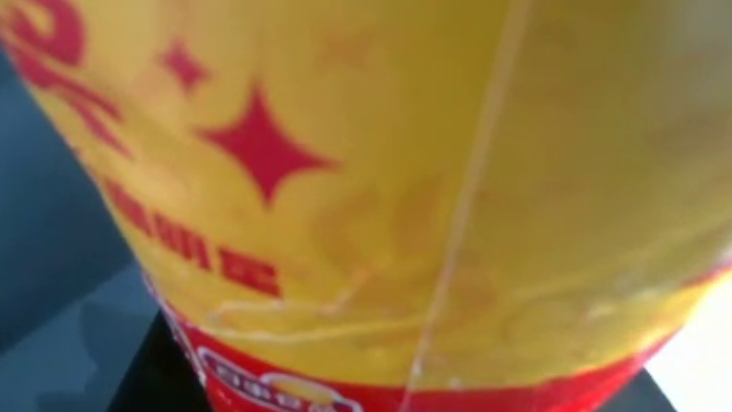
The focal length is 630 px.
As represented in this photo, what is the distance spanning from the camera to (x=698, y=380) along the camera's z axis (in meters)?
0.536

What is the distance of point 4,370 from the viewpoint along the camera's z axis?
0.245 metres

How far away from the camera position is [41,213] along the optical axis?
0.293 meters

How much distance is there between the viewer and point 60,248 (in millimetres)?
283

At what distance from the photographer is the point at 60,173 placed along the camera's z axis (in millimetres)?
310

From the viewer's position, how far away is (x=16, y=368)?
0.807ft

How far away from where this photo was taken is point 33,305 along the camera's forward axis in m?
0.264
